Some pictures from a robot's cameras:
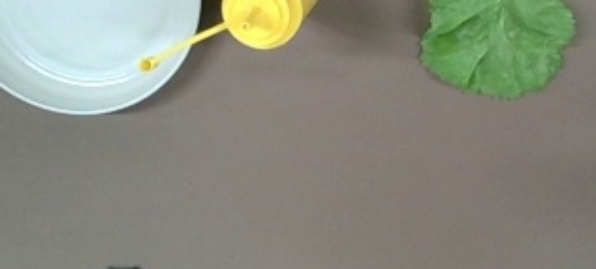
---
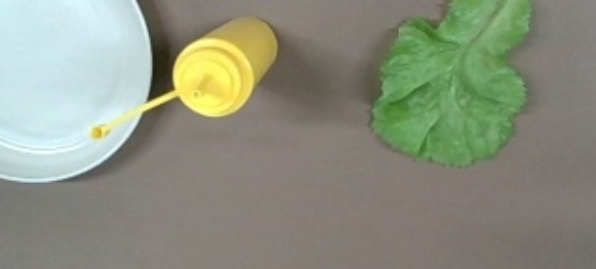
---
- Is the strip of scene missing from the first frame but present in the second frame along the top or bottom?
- Top
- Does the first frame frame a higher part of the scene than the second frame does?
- No
